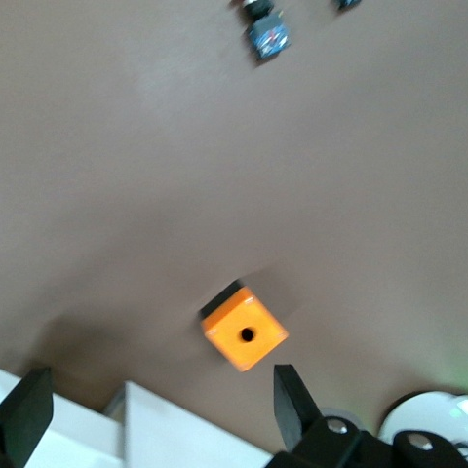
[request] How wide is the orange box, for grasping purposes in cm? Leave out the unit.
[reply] 9.9
